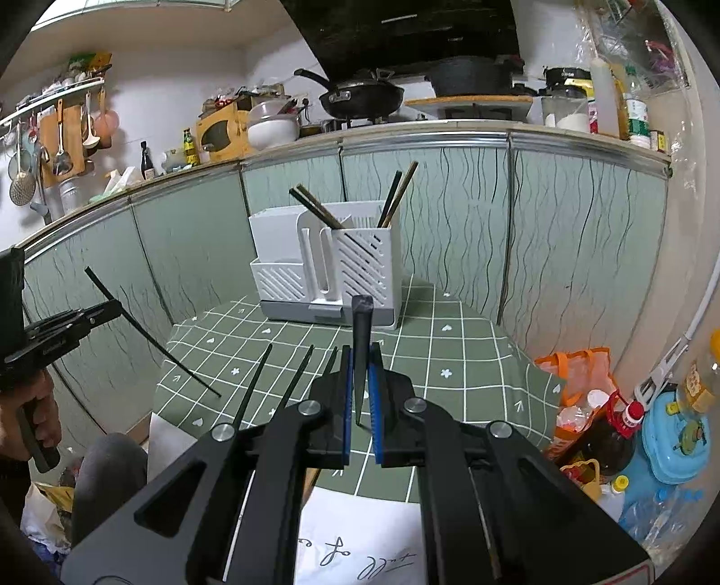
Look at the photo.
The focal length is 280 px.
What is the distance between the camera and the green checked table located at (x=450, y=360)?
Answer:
roughly 34.7 cm
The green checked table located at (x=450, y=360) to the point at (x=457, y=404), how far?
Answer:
roughly 7.4 cm
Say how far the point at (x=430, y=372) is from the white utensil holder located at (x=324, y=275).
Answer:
roughly 21.0 cm
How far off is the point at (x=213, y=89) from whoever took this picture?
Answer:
roughly 114.4 cm
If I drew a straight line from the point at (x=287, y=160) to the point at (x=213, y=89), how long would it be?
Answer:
roughly 103.6 cm
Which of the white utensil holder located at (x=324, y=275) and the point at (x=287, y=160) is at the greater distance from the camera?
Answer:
the point at (x=287, y=160)
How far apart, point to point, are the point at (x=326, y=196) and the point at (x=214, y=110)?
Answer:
roughly 93.2 cm
